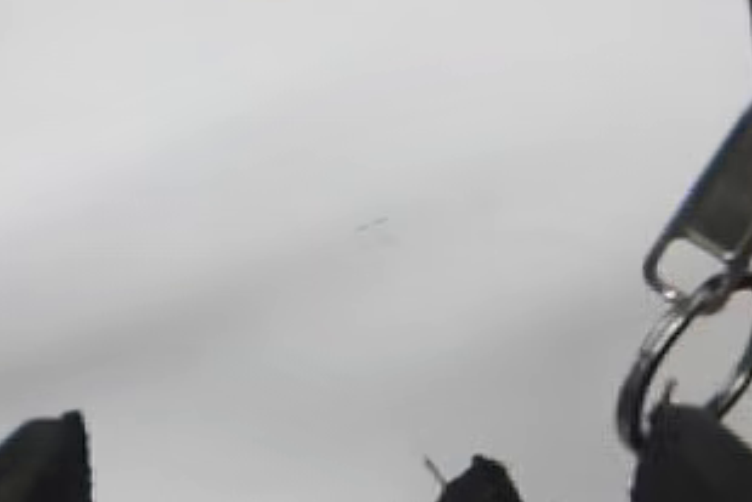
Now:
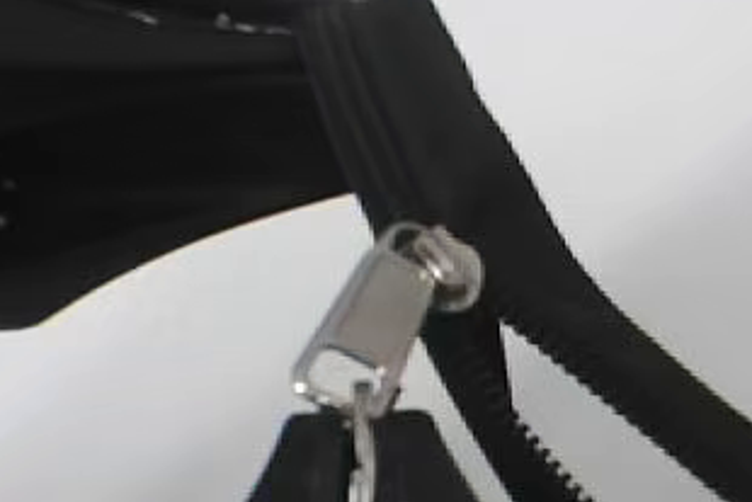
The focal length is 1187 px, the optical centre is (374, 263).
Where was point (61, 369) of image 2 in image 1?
[107, 185]
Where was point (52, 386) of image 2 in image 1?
[94, 199]
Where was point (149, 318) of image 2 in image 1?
[206, 158]
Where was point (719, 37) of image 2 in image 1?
out of view
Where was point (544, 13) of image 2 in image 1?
out of view
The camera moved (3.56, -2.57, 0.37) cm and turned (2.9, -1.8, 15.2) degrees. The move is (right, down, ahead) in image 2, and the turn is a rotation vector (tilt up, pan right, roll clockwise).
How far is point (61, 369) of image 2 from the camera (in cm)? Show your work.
Same point in image 1: (107, 185)
Lens distortion: small
Without the rotation = (107, 185) rotated by (-2.9, 1.8, -15.2) degrees = (143, 312)
Shift in x = 143 − 61 = 82 px
Pixels from centre = 143 − 374 = -231 px
Depth = (focal length × move right − pixels from centre × move ahead) ÷ shift = (1187 × 3.56 − (-231) × 0.37) ÷ 82 = (4225.72 − (-85.47)) ÷ 82 = 4311.19 ÷ 82 = 52.6 cm
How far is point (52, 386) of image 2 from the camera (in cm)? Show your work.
Same point in image 1: (94, 199)
Lens distortion: small
Without the rotation = (94, 199) rotated by (-2.9, 1.8, -15.2) degrees = (134, 329)
Shift in x = 134 − 52 = 82 px
Pixels from centre = 134 − 374 = -240 px
Depth = (focal length × move right − pixels from centre × move ahead) ÷ shift = (1187 × 3.56 − (-240) × 0.37) ÷ 82 = (4225.72 − (-88.8)) ÷ 82 = 4314.52 ÷ 82 = 52.6 cm
